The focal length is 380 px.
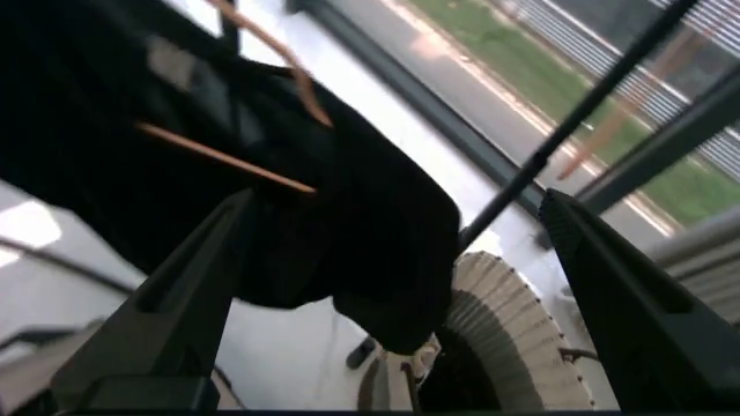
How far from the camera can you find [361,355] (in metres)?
1.132

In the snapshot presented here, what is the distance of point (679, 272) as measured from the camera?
3.046ft

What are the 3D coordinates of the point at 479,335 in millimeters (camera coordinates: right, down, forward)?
(330, 380, 1105)

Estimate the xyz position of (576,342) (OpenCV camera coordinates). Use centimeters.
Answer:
(71.8, 46.6, 127.7)

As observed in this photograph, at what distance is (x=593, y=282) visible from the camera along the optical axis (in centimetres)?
16.9

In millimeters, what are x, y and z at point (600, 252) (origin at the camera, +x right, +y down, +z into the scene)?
(104, 20, 165)

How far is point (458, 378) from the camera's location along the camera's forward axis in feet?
3.783

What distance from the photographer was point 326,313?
1219 mm

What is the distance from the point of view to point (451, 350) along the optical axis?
46.04 inches

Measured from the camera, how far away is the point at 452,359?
3.847ft

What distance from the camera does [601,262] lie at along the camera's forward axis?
0.535 feet

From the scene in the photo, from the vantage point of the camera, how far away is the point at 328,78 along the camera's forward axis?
1734 millimetres
